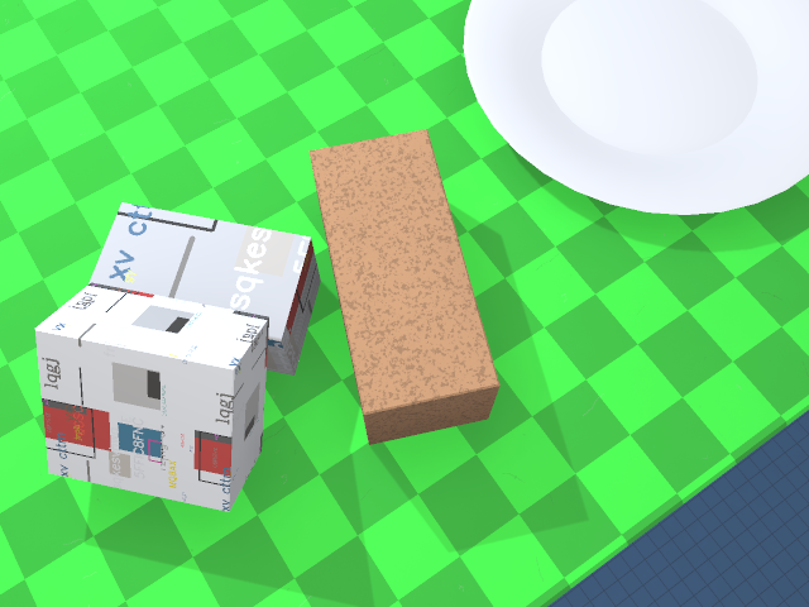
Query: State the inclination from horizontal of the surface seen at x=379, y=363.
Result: 0°
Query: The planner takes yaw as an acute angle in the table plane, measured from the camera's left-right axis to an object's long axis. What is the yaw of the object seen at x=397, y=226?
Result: 77°
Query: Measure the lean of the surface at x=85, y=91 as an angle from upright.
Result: 90°
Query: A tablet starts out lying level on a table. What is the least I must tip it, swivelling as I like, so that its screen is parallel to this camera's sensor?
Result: 24°
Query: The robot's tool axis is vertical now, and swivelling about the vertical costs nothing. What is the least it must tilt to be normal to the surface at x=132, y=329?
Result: 39°
